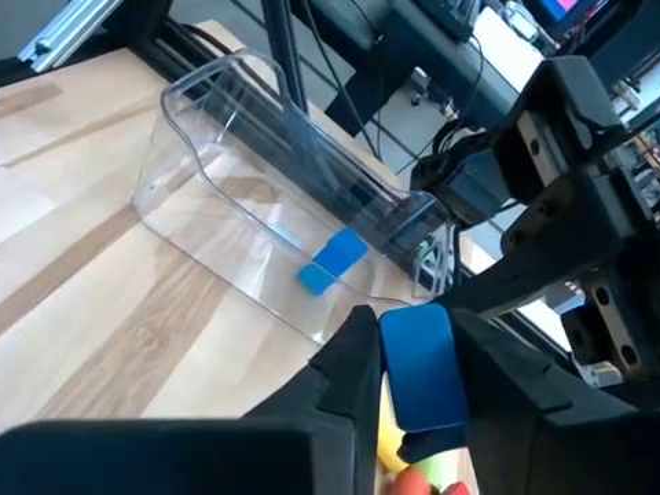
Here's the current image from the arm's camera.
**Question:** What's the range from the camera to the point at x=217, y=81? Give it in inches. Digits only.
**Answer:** 17.7

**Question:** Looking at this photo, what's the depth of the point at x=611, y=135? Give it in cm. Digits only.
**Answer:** 14.3

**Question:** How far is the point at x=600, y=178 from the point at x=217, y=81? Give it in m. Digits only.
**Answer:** 0.395

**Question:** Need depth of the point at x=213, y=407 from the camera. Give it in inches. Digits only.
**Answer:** 12.4

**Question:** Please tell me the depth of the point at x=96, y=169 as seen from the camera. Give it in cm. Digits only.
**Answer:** 37.3

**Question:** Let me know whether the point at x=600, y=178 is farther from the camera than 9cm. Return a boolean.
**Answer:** True

